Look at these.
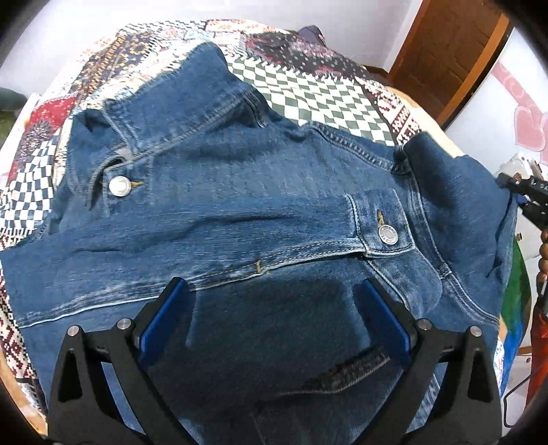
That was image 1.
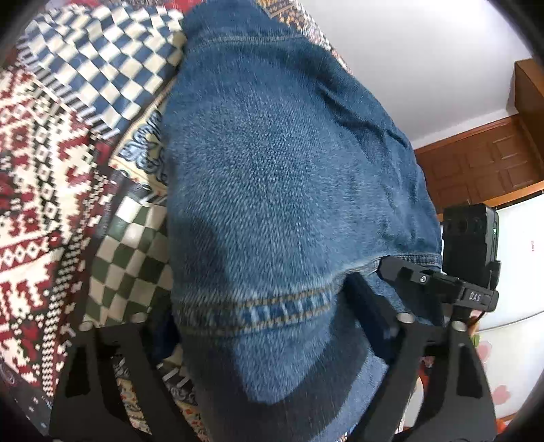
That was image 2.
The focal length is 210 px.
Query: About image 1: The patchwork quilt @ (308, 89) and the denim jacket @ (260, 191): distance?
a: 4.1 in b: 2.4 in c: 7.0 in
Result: c: 7.0 in
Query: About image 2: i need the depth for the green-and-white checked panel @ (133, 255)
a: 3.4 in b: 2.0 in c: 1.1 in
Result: a: 3.4 in
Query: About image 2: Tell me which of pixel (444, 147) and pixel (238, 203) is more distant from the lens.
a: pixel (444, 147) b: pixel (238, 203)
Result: a: pixel (444, 147)
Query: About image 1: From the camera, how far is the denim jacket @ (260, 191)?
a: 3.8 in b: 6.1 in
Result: b: 6.1 in
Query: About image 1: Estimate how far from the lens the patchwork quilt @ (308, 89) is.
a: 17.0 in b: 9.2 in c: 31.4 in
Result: b: 9.2 in
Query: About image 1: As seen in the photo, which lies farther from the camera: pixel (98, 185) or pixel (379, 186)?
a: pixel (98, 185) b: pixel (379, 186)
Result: b: pixel (379, 186)
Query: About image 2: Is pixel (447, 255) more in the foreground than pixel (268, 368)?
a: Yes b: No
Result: b: No
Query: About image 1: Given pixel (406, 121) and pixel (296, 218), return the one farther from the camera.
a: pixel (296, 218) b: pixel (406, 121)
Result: b: pixel (406, 121)
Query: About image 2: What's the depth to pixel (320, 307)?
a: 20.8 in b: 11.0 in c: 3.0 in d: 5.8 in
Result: c: 3.0 in
